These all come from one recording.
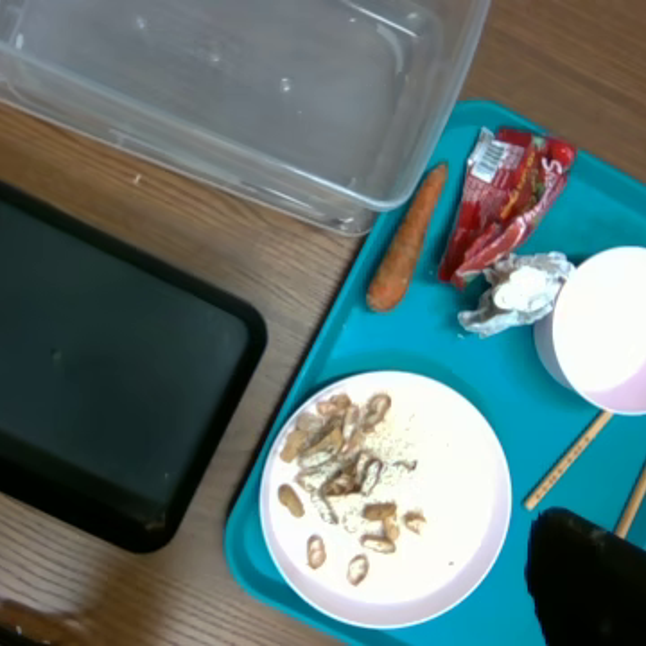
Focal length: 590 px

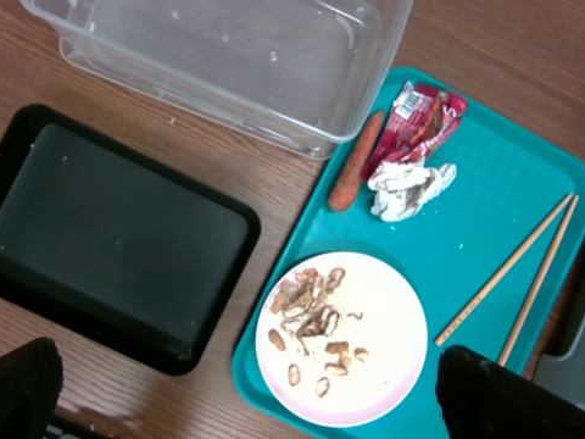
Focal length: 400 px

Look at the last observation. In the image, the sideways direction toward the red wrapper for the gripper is right.
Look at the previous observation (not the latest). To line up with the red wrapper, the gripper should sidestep right.
